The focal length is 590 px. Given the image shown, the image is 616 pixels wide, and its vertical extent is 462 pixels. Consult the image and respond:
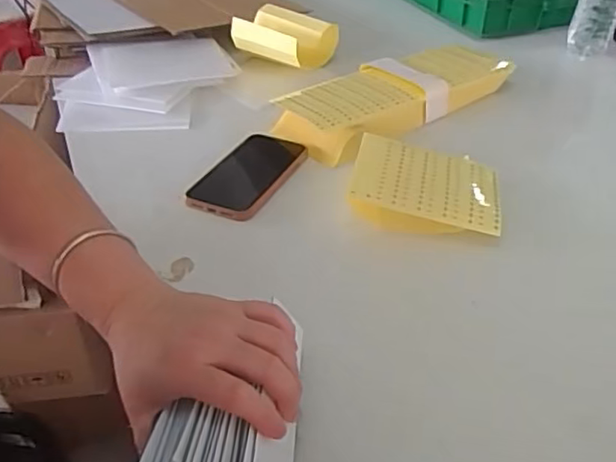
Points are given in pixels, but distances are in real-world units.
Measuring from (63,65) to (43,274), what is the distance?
0.569 meters

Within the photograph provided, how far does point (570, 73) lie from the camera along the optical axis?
90.5cm

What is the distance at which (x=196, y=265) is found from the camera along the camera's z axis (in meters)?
0.549

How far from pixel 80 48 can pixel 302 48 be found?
334 mm

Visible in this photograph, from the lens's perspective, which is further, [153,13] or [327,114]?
[153,13]

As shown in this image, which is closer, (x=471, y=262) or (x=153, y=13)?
(x=471, y=262)

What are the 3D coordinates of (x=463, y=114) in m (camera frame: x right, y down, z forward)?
(0.210, -0.158, 0.795)

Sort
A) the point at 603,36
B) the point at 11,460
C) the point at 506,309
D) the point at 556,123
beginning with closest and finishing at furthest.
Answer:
the point at 11,460, the point at 506,309, the point at 556,123, the point at 603,36

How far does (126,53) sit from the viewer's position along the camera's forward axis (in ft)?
2.868

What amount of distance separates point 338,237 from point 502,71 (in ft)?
1.380

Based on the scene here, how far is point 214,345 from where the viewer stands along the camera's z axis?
371 millimetres

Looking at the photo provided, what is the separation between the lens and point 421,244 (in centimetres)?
55.9

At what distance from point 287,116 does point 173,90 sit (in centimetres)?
18.4

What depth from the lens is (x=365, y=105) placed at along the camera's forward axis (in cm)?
70.9

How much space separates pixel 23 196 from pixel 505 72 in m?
0.649

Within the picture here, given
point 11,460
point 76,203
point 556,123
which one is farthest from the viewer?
point 556,123

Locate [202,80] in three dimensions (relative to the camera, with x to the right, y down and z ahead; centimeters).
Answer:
(-14.3, -20.6, 81.8)

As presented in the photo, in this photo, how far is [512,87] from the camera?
843mm

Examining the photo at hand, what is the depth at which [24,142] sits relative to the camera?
1.502ft

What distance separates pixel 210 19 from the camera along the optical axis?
2.979ft

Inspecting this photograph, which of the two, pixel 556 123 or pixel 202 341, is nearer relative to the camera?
pixel 202 341

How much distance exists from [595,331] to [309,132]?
378 millimetres

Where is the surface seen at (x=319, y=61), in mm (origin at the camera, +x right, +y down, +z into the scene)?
(17, -251, 880)
